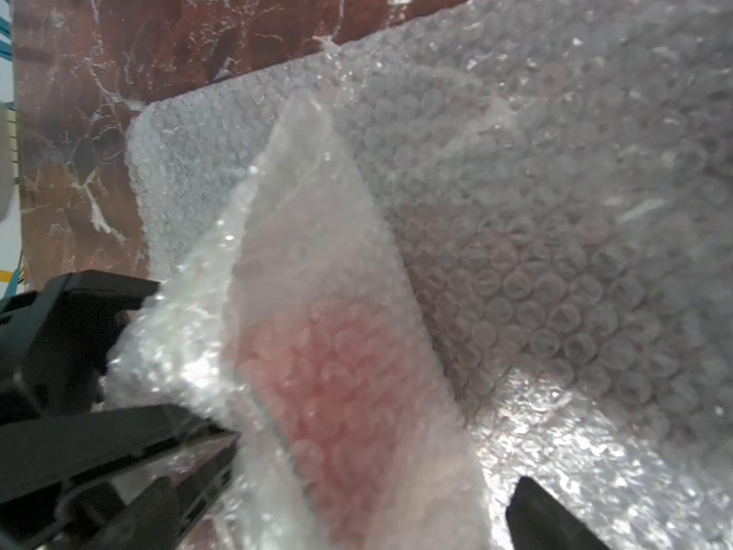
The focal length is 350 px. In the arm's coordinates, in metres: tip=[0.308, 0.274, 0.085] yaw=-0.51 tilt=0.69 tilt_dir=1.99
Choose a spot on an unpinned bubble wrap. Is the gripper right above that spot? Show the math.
Unpinned bubble wrap: pixel (600, 143)
Where the gripper would land: (436, 406)
Gap right in the picture: about 0.053 m
Gap up in the picture: about 0.095 m
Picture right, in the arm's axes = (cos(yaw), sin(yaw)) = (cos(-0.51), sin(-0.51)) = (0.873, -0.488)
Picture up, in the arm's axes = (-sin(yaw), cos(yaw)) = (0.488, 0.873)
Move = gap right * picture right + gap up * picture up = 0.053 * (0.873, -0.488) + 0.095 * (0.488, 0.873) = (0.093, 0.057) m
New position = tip + move = (0.308, 0.274) + (0.093, 0.057) = (0.401, 0.331) m
Distance to move = sqrt(0.093^2 + 0.057^2) = 0.109 m
Lined up (within 0.02 m)? 0.109 >= 0.02, so no
